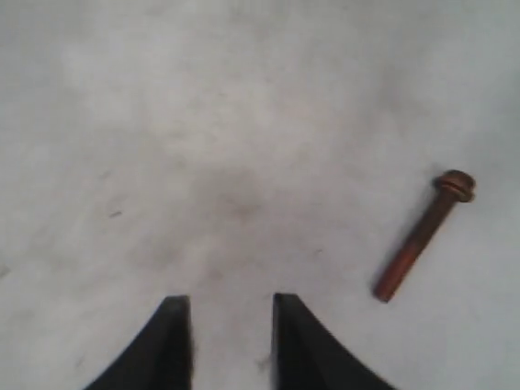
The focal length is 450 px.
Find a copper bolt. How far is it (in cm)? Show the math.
Pixel: (423, 236)
Endpoints: (373, 286), (465, 174)
Size in pixels = √((465 − 373)² + (286 − 174)²) = 145 px
Physical size ≈ 7.9 cm
Distance from the camera = focal length × physical size ÷ size in pixels = 450 × 7.9 ÷ 145 = 24.5 cm
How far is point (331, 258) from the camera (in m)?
0.229
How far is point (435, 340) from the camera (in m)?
0.236
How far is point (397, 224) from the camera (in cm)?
24.0
